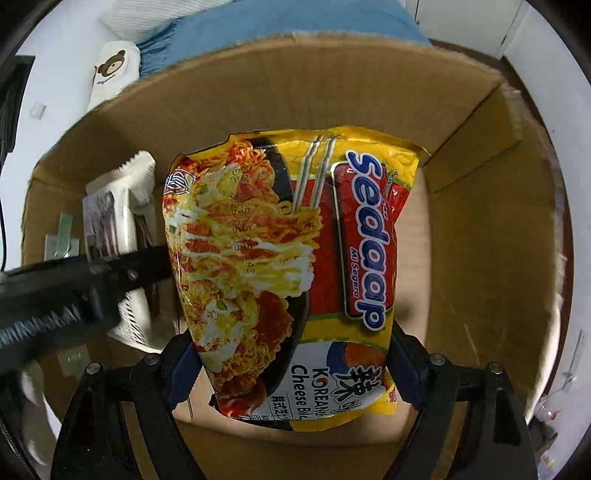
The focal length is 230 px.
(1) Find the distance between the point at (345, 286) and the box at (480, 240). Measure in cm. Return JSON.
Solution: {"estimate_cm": 9.8}
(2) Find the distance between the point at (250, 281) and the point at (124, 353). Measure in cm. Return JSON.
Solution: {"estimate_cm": 17.4}
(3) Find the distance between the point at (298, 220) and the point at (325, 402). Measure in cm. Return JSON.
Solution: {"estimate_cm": 7.7}
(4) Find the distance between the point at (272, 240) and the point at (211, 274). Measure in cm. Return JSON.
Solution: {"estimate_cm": 2.5}
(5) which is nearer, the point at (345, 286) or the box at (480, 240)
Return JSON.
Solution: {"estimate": "point at (345, 286)"}
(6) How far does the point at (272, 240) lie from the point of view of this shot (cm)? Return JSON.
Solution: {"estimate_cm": 7.7}
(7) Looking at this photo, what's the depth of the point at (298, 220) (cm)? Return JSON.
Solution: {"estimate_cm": 7.6}
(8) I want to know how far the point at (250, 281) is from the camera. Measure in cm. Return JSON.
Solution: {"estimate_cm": 7.7}
